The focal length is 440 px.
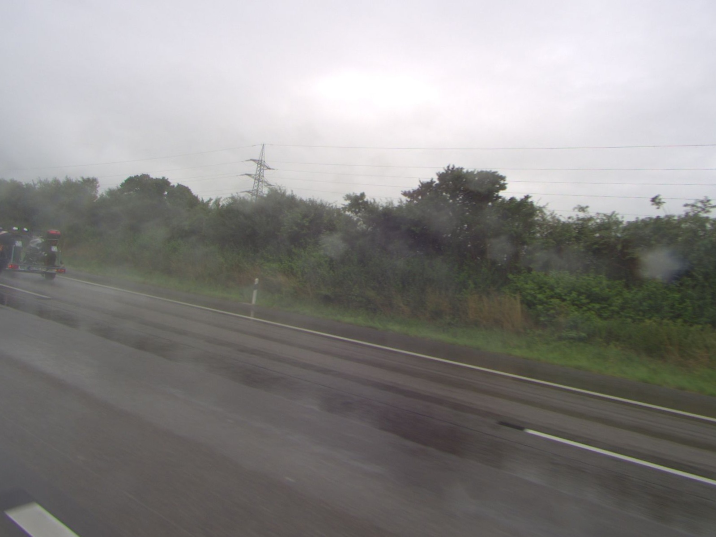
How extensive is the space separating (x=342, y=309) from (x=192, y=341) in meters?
11.1

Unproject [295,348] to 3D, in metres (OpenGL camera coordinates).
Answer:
(-1.23, -1.53, -8.74)

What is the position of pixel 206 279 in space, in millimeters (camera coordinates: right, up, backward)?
(-8473, -603, -24816)

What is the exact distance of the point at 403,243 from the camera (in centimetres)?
2283

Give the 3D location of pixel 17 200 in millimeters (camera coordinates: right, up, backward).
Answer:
(-33802, 6467, -44787)

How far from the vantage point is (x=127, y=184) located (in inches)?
1247

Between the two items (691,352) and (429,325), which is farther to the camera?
(429,325)

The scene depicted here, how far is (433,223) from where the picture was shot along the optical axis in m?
21.7

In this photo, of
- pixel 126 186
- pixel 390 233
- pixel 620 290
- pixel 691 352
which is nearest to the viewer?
pixel 691 352

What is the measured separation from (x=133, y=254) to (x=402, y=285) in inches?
776

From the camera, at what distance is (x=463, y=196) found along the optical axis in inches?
765

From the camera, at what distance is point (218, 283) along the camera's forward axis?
23.9 meters

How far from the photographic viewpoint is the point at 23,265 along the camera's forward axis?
561 inches

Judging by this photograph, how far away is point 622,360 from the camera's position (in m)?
13.4

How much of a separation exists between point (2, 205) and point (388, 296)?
45.6m

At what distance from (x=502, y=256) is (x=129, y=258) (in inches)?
921

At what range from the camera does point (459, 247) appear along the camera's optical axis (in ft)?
68.6

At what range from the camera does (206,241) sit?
28431 mm

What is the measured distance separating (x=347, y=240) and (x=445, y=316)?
30.4ft

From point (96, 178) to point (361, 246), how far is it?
2749 centimetres

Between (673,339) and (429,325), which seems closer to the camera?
(673,339)

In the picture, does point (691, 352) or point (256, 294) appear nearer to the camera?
point (691, 352)

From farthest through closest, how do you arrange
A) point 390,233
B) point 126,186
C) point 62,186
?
point 62,186
point 126,186
point 390,233
